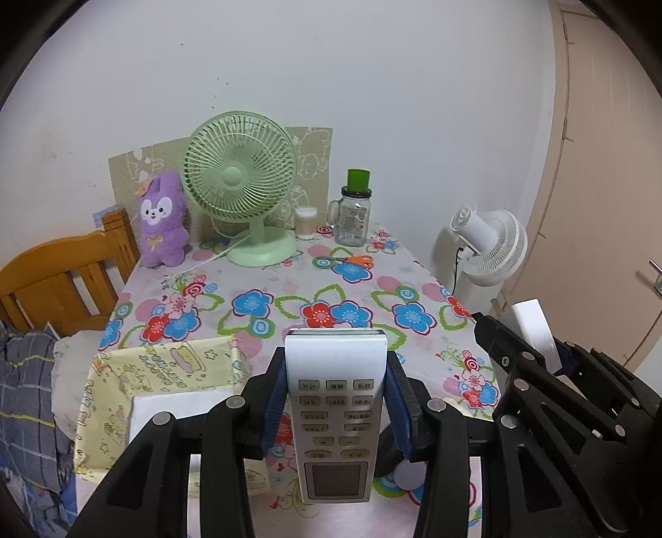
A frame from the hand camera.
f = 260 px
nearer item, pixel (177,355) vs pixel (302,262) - Pixel (177,355).
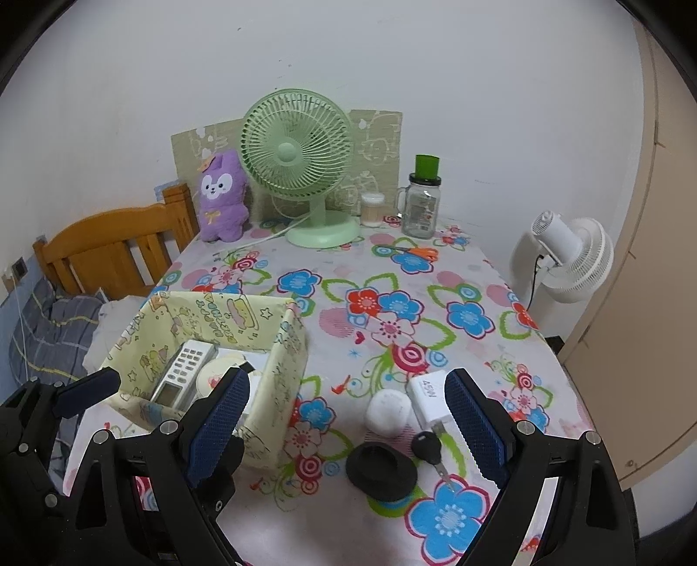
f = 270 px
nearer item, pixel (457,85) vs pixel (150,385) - Pixel (150,385).
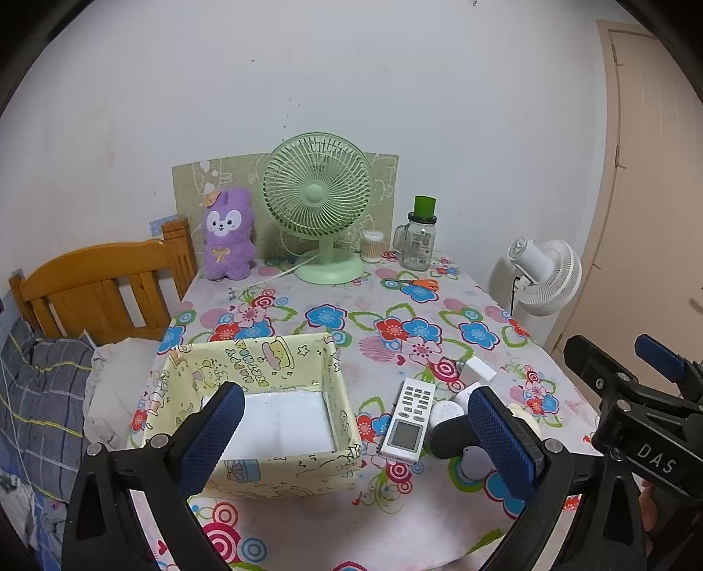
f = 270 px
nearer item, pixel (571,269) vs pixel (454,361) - Pixel (454,361).
